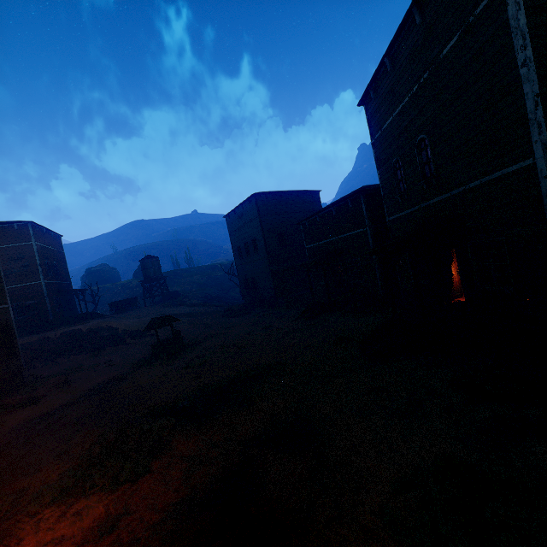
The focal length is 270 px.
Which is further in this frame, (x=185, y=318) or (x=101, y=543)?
(x=185, y=318)

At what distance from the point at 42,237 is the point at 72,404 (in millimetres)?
26083

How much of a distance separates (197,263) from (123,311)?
4073cm

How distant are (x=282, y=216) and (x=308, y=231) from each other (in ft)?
19.4

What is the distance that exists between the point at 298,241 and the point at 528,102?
73.3 feet

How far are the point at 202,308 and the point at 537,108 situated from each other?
31979mm

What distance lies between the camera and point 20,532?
17.2 ft

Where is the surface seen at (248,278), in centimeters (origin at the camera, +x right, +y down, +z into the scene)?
(-284, 53, 3081)

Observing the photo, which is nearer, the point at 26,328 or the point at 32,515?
the point at 32,515

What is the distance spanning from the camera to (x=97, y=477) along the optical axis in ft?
20.5

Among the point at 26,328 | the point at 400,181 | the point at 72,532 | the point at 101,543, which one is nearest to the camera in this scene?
the point at 101,543

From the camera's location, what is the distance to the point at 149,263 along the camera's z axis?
36.6m

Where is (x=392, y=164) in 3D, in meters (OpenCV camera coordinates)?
(5.35, -4.89, 12.27)

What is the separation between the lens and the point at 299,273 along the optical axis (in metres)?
27.9

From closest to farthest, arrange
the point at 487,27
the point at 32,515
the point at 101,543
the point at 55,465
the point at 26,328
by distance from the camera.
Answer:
the point at 101,543 < the point at 32,515 < the point at 487,27 < the point at 55,465 < the point at 26,328

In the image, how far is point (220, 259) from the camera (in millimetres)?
74688

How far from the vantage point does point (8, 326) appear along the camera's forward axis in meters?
16.0

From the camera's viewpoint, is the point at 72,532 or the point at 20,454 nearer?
the point at 72,532

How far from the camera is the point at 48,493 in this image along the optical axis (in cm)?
601

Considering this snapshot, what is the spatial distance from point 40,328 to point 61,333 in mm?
6404

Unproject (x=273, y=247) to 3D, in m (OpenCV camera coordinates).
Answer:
(-0.04, -2.53, 26.58)

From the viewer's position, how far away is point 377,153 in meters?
13.6

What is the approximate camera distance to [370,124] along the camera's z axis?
44.9 ft
